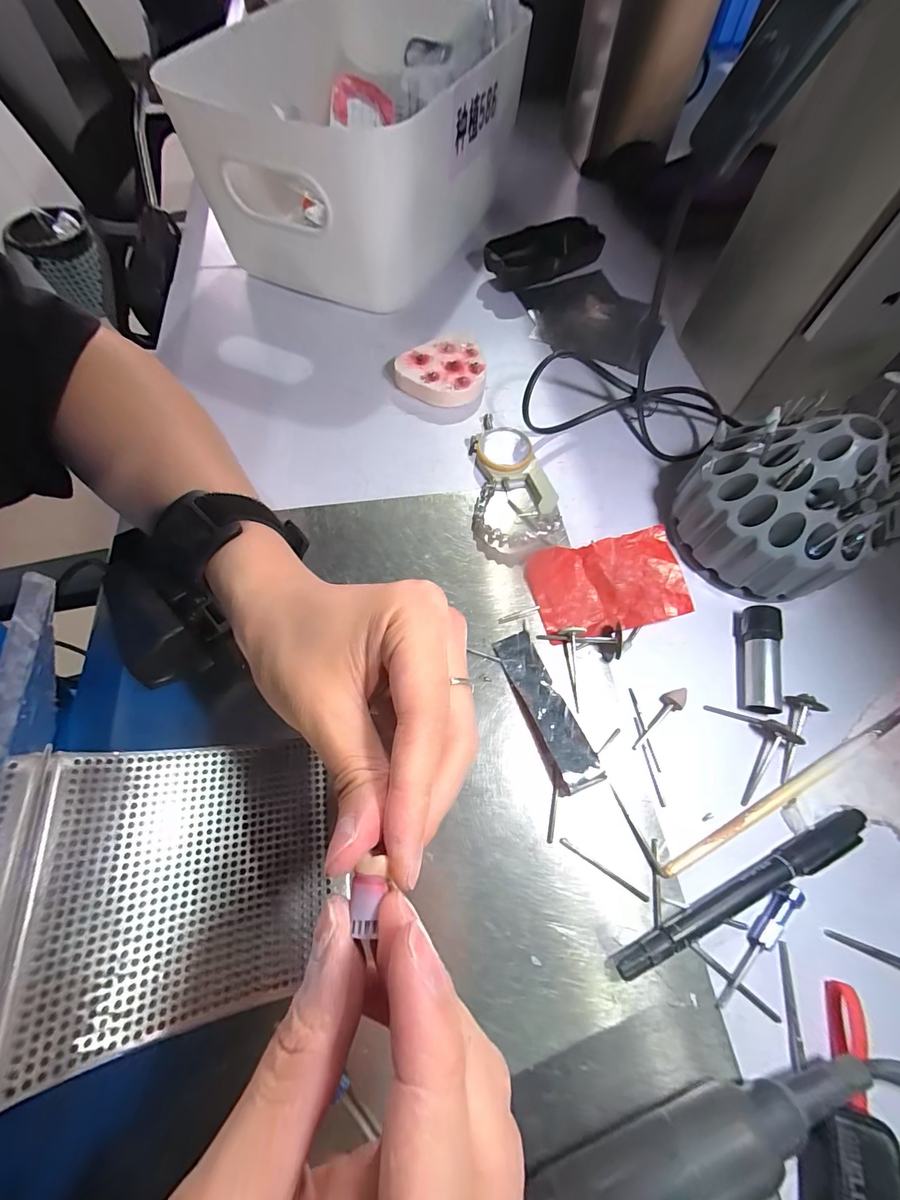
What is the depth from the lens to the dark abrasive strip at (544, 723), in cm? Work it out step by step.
Opposite edges: (512, 634), (583, 789)
Actual span across the view ~ 9.1 cm
Apparent span = sqrt((583 - 512)**2 + (789 - 634)**2) = 170 px
Focal length ~ 420 px
Distance = focal length * actual span / apparent span = 420 * 9.1 / 170 = 22.5 cm
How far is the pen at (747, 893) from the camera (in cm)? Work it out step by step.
Opposite edges: (615, 967), (866, 818)
Actual span across the view ~ 13.3 cm
Apparent span = sqrt((866 - 615)**2 + (967 - 818)**2) = 292 px
Distance = focal length * actual span / apparent span = 420 * 13.3 / 292 = 19.1 cm
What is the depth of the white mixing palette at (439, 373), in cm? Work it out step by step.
Opposite edges: (393, 373), (485, 373)
Actual span across the view ~ 7.3 cm
Apparent span = 485 - 393 = 92 px
Distance = focal length * actual span / apparent span = 420 * 7.3 / 92 = 33.3 cm
